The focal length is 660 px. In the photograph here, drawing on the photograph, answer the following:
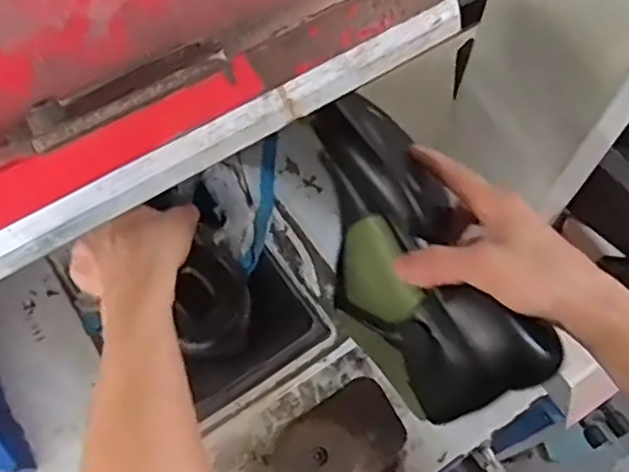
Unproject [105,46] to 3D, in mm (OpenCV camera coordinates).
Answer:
(-84, -77, 272)

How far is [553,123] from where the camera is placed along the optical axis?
0.566m

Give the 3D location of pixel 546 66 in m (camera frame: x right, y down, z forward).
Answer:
(0.192, -0.140, 0.537)

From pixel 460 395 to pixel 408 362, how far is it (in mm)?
39

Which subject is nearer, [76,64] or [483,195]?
[76,64]

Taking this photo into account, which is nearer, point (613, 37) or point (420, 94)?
point (613, 37)

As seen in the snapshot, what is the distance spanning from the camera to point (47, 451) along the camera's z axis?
1.817 feet

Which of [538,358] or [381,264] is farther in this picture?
[381,264]

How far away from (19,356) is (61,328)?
4.0 centimetres

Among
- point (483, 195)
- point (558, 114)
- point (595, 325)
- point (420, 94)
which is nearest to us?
point (595, 325)

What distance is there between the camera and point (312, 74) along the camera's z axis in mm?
276

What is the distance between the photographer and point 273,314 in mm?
584

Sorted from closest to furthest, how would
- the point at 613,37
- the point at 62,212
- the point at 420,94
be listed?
the point at 62,212 → the point at 613,37 → the point at 420,94

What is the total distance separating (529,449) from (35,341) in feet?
3.410

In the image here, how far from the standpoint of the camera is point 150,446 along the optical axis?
380 mm

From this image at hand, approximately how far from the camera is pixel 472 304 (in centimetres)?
39.8

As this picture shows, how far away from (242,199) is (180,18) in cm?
35.6

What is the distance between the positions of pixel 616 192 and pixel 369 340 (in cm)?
39.0

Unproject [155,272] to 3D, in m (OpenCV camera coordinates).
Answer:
(-0.106, 0.024, 0.448)

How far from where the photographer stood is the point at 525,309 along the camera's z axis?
0.380 meters

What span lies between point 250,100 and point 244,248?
350 mm

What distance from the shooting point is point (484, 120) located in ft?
2.132

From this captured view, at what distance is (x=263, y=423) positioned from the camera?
21.78 inches
